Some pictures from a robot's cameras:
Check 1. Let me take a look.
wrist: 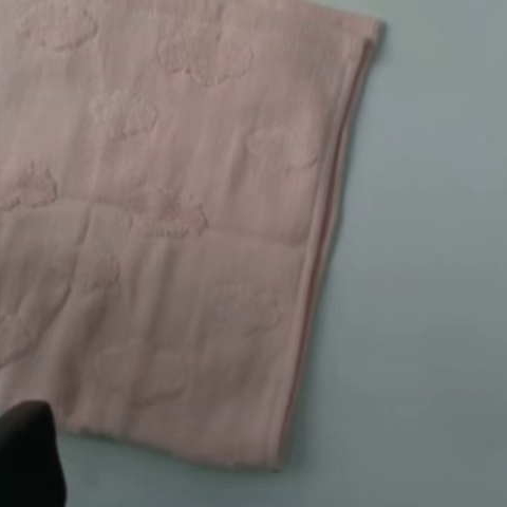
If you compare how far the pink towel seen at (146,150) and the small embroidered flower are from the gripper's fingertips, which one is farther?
The small embroidered flower.
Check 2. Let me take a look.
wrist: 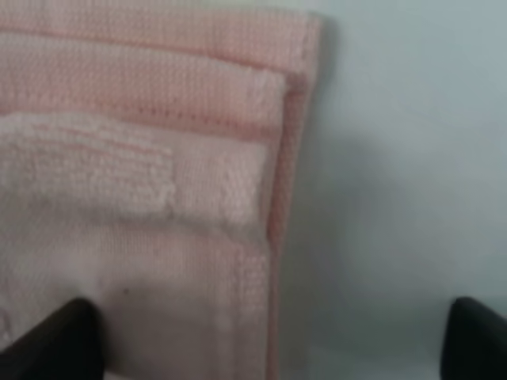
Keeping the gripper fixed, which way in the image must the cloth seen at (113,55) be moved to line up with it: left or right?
Right.
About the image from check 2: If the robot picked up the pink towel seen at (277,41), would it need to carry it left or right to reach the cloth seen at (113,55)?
Left.
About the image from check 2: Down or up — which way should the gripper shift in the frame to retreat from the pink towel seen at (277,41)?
Down.
